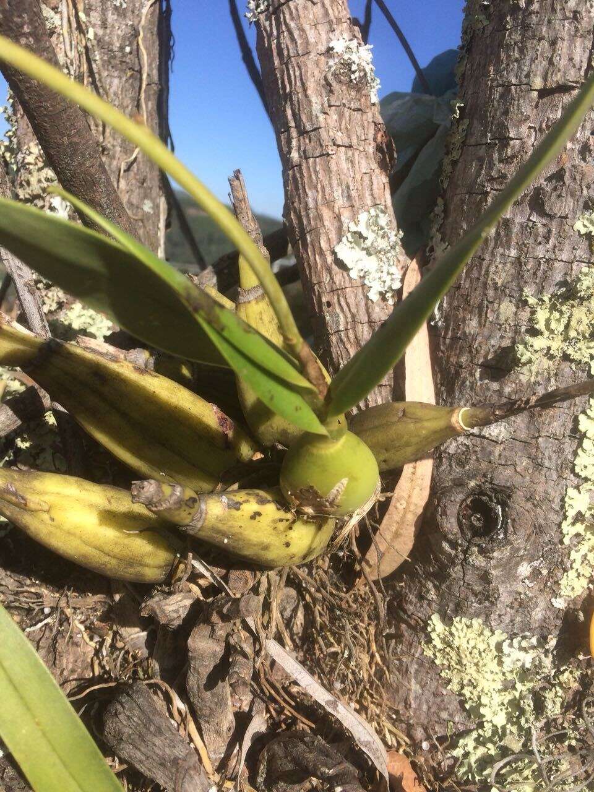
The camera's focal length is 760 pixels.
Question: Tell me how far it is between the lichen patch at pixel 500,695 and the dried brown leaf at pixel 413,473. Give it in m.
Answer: Around 0.087 metres.

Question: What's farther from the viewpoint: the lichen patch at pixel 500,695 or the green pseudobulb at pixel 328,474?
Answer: The lichen patch.

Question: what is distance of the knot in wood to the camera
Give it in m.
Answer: Around 0.261 metres.

